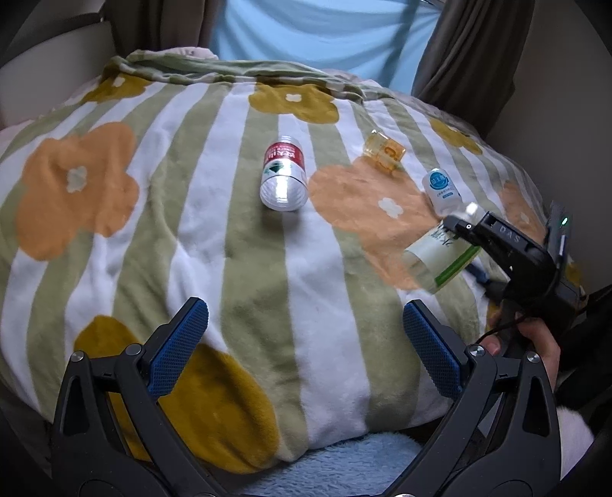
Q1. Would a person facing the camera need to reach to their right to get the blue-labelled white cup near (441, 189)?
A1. no

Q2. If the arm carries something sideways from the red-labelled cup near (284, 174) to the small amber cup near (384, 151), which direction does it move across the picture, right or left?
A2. right

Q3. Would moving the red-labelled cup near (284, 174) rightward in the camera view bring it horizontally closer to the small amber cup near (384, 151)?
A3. yes

